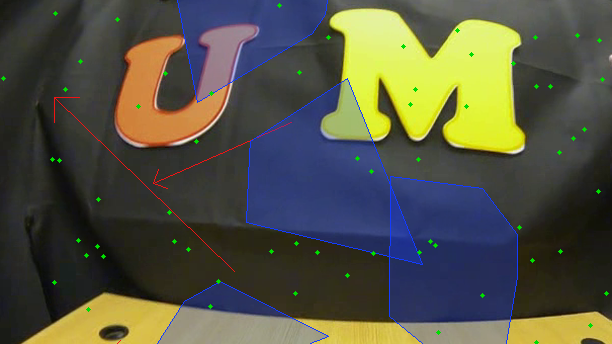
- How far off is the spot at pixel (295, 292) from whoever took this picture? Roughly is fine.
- around 479mm
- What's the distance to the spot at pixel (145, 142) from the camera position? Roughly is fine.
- around 538mm
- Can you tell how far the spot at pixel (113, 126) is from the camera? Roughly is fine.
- around 557mm
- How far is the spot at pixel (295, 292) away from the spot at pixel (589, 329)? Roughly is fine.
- around 553mm
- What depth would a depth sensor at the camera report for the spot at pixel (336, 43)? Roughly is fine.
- around 519mm
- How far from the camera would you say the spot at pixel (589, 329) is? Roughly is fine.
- around 349mm
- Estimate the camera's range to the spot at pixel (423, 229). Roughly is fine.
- around 452mm
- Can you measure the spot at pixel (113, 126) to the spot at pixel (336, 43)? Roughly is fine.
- around 441mm
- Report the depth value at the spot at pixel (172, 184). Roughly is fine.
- around 518mm
